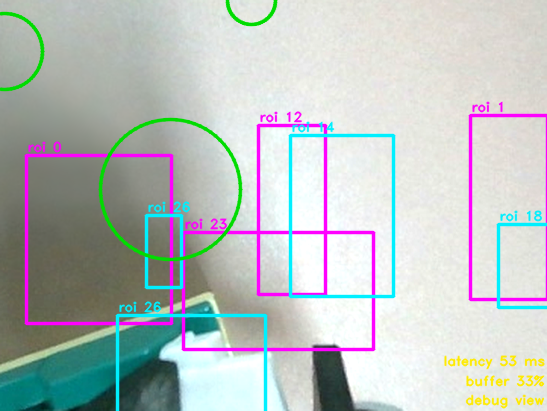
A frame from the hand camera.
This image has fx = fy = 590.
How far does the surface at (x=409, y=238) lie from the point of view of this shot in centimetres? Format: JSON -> {"result_cm": 21.4}
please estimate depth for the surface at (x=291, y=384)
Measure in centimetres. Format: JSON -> {"result_cm": 20.8}
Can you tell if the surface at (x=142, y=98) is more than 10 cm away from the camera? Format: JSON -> {"result": true}
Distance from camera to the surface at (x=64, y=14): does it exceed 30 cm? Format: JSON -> {"result": false}
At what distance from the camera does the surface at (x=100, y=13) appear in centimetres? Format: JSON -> {"result_cm": 19.9}
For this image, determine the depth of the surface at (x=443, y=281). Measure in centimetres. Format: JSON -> {"result_cm": 21.6}
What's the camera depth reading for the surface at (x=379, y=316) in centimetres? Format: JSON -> {"result_cm": 21.2}
